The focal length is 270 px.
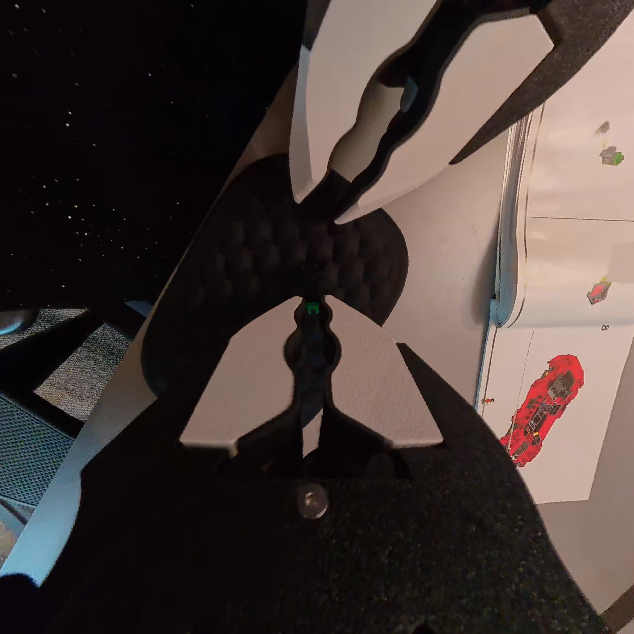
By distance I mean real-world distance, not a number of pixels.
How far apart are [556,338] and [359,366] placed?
0.698 ft

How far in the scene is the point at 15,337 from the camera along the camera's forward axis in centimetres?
82.6

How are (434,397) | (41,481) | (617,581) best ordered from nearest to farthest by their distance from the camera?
(434,397), (41,481), (617,581)

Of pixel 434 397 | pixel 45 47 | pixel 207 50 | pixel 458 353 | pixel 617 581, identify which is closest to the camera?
pixel 434 397

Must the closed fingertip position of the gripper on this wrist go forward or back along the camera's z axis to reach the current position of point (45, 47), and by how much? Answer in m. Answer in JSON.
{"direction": "back", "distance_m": 0.034}

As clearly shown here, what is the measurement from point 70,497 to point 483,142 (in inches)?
13.29

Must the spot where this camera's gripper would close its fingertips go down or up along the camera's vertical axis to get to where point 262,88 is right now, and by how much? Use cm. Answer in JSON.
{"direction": "up", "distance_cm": 12.1}

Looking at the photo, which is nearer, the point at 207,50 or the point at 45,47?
the point at 45,47

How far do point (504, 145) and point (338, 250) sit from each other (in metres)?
0.129

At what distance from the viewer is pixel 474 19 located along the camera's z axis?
0.079 m

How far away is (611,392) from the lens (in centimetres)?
22.7

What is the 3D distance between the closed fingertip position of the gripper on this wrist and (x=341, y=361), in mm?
63

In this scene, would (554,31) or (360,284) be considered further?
(360,284)

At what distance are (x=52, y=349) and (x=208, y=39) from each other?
357mm

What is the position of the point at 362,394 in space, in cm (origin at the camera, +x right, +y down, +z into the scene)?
(1.3, 2.2, 7.6)

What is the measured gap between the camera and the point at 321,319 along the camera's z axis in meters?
0.124

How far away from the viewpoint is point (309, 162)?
0.358 feet

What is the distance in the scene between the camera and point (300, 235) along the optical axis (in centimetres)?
15.4

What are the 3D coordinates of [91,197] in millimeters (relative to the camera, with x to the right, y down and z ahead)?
(-128, -68, 151)

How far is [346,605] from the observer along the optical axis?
0.127 ft

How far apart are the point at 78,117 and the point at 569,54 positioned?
20.0 cm

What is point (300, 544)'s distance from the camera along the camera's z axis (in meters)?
0.044

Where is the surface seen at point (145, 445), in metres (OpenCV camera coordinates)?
(-0.040, 0.030, 0.063)

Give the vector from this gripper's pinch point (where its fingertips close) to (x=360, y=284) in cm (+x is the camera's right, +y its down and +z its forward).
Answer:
(2.9, -1.1, 2.0)

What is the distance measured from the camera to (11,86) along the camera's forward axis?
11.2cm

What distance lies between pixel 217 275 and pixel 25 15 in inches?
4.76

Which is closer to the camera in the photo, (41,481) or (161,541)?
(161,541)
